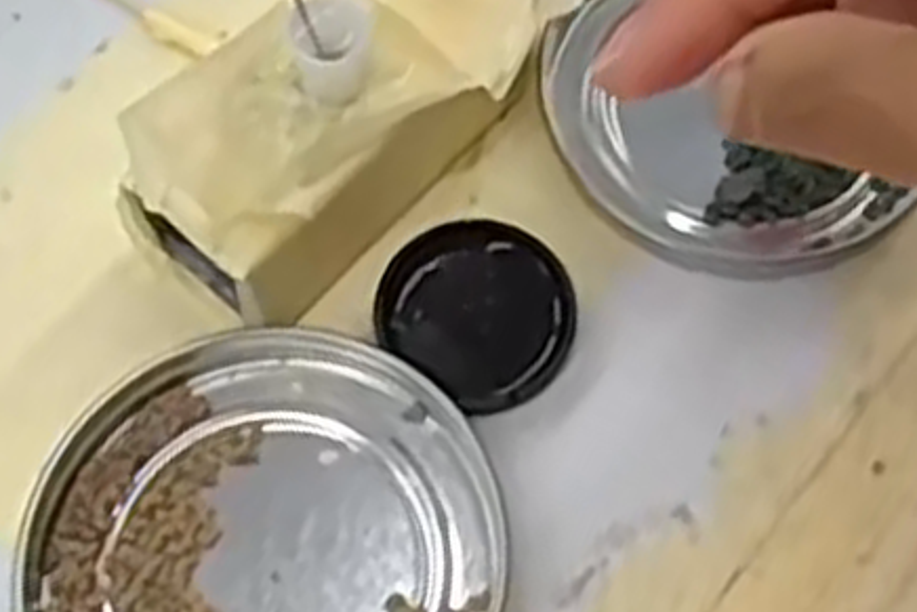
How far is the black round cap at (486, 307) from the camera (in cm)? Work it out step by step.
Edge pixels: (372, 318), (576, 318)
Real size ≈ 3.8 cm
Size in pixels = 576 − 372 = 204 px
Focal length ≈ 1560 px
Distance = focal length × real size / size in pixels = 1560 × 3.8 / 204 = 29.1 cm
